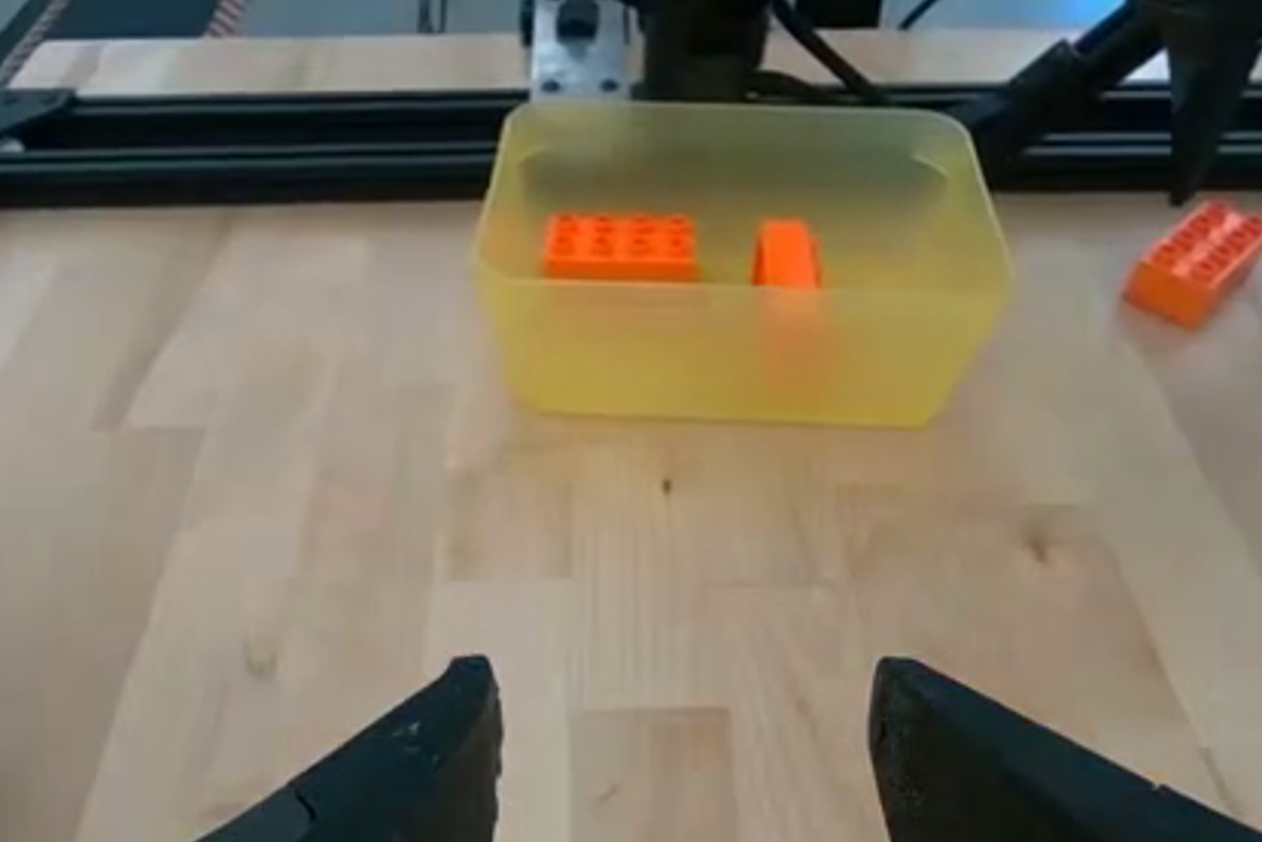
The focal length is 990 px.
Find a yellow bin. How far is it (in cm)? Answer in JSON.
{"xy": [719, 348], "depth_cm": 34.8}
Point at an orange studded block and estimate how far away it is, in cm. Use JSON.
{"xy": [1190, 269], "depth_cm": 40.6}
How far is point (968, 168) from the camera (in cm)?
37.0
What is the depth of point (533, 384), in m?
0.369
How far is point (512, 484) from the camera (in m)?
0.357
